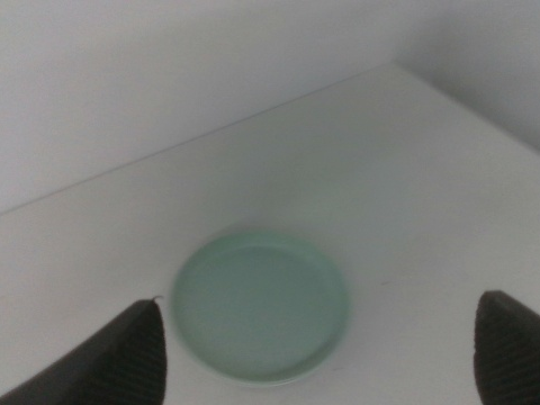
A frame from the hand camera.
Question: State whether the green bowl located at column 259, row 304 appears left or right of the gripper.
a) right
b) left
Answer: b

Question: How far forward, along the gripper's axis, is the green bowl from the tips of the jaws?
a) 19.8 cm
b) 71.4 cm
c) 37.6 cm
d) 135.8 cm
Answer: c

